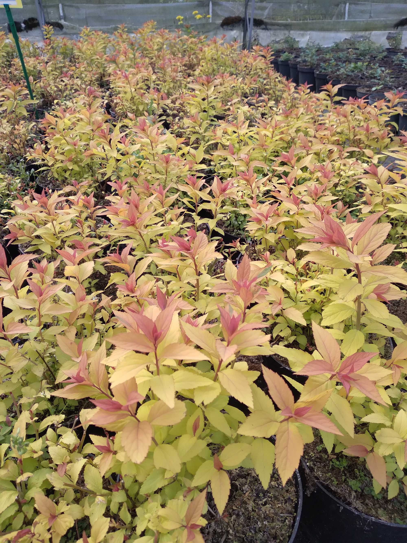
Prompt: If I'm looking through this camera, how far away is the yellow-green leaf at x=263, y=459?
Response: It's roughly 41.0 cm from the lens.

Prompt: If I'm looking through this camera, how far away is the orange leaf at x=287, y=450?
Response: It's roughly 37.3 cm from the lens.

Prompt: If I'm looking through this camera, how far away is the black plastic pot at x=367, y=92?
Response: It's roughly 169.4 cm from the lens.

Prompt: If I'm looking through this camera, how far away is pixel x=369, y=294?
Response: It's roughly 46.8 cm from the lens.

